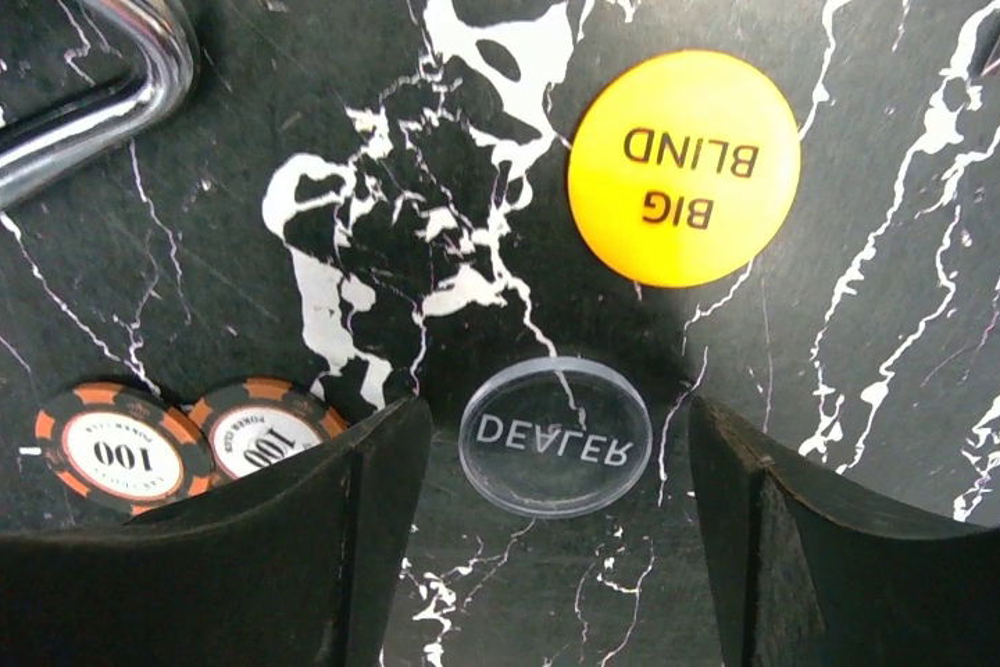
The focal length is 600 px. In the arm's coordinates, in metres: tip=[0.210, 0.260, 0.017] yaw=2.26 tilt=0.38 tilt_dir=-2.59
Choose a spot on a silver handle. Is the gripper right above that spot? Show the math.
Silver handle: at (52, 142)
Where the gripper would land: (554, 398)
Gap right in the image ≈ -0.088 m
Gap up in the image ≈ 0.068 m
Image right, in the arm's axes = (cos(yaw), sin(yaw)) = (cos(2.26), sin(2.26)) = (-0.636, 0.772)
Image up, in the arm's axes = (-sin(yaw), cos(yaw)) = (-0.772, -0.636)
Move = gap right * image right + gap up * image up = -0.088 * (-0.636, 0.772) + 0.068 * (-0.772, -0.636) = (0.003, -0.111) m
Goal = tip + move = (0.210, 0.260) + (0.003, -0.111) = (0.213, 0.149) m
Length of the move = sqrt(0.003^2 + (-0.111)^2) = 0.111 m
Lined up (within 0.02 m)? 0.111 >= 0.02, so no
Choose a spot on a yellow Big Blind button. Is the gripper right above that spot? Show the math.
Yellow Big Blind button: at (686, 139)
Where the gripper would land: (554, 398)
Gap right in the image ≈ 0.029 m
Gap up in the image ≈ 0.065 m
Image right, in the arm's axes = (cos(yaw), sin(yaw)) = (cos(2.26), sin(2.26)) = (-0.636, 0.772)
Image up, in the arm's axes = (-sin(yaw), cos(yaw)) = (-0.772, -0.636)
Move = gap right * image right + gap up * image up = 0.029 * (-0.636, 0.772) + 0.065 * (-0.772, -0.636) = (-0.069, -0.019) m
Goal = tip + move = (0.210, 0.260) + (-0.069, -0.019) = (0.141, 0.241) m
Length of the move = sqrt((-0.069)^2 + (-0.019)^2) = 0.072 m
Lined up (within 0.02 m)? 0.072 >= 0.02, so no
